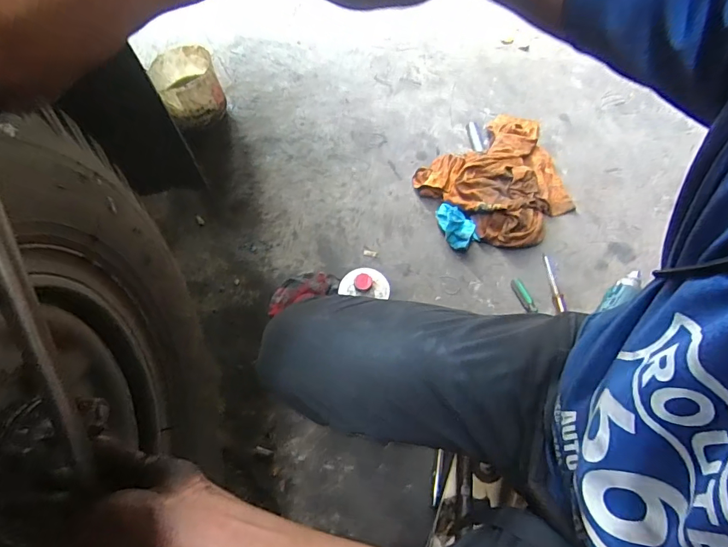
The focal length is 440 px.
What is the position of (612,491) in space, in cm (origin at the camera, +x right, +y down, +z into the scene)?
(17.2, 15.1, 30.2)

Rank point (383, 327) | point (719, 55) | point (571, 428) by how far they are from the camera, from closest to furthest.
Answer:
point (719, 55) < point (571, 428) < point (383, 327)

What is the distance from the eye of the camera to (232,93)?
3.909 ft

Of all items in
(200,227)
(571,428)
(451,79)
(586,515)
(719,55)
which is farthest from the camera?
(451,79)

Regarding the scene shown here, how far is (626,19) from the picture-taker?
0.756 ft

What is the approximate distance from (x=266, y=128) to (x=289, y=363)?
837 millimetres

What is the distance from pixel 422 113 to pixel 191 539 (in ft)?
3.563

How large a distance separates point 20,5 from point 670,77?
298 mm

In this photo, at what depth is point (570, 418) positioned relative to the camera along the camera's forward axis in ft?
1.251

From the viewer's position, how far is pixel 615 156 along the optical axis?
106.5 centimetres

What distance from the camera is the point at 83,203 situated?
45.3cm

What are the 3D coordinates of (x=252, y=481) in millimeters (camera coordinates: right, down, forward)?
(-185, 344, 726)

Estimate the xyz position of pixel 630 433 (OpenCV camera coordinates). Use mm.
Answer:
(164, 99, 269)

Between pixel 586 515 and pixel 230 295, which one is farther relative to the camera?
pixel 230 295

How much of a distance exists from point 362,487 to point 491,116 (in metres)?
0.908

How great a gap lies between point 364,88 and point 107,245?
91.2 cm

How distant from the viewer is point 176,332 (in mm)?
626

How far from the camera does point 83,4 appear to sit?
0.456 feet

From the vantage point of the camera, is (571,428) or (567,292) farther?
(567,292)

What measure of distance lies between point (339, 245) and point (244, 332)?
0.908 ft

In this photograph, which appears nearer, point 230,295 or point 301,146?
point 230,295

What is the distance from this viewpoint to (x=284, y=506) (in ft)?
2.446

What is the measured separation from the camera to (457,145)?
3.544 feet
